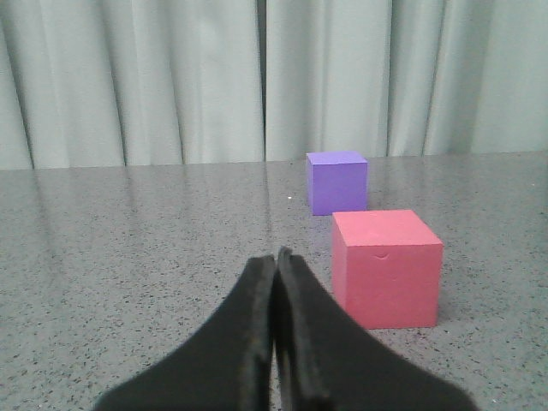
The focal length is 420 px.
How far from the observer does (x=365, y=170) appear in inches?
18.09

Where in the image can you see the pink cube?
(386, 268)

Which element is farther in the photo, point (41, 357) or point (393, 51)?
point (393, 51)

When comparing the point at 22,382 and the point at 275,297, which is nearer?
the point at 275,297

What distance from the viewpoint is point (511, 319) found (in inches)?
11.01

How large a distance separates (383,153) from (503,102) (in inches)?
8.57

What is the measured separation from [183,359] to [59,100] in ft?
2.313

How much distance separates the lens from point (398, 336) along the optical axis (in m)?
0.268

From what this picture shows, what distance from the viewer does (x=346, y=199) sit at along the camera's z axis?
0.468 metres

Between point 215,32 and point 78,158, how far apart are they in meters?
0.311

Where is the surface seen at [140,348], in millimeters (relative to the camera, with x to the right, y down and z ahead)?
(-84, 102, 265)

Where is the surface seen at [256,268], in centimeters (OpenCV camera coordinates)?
(-0.5, 2.1, 10.9)

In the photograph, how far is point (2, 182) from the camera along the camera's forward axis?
2.128 feet

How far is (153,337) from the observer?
0.903ft

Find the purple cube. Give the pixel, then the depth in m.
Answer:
(337, 182), 0.462 m

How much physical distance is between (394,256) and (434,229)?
18.7 centimetres

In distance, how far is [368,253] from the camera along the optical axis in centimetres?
25.9

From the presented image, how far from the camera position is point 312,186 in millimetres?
462

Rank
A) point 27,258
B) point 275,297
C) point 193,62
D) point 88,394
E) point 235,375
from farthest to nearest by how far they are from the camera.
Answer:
1. point 193,62
2. point 27,258
3. point 88,394
4. point 275,297
5. point 235,375
